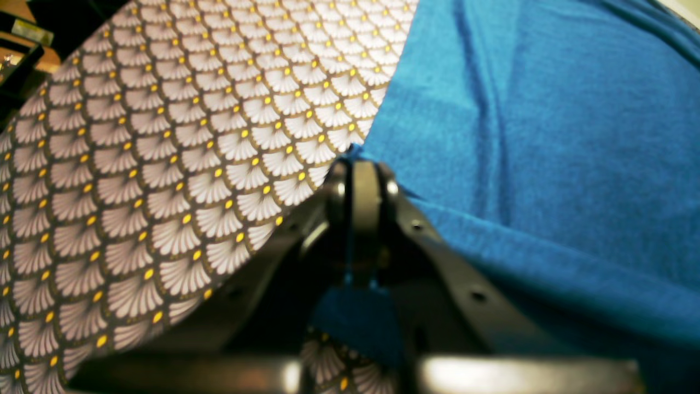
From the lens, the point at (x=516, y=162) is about 9.9 inches away.
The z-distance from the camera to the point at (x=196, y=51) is 11.3 inches.
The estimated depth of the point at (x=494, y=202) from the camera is 9.1 inches.
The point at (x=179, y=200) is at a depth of 8.4 inches.
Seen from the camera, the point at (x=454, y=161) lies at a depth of 9.8 inches.
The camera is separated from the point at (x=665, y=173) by 10.2 inches.
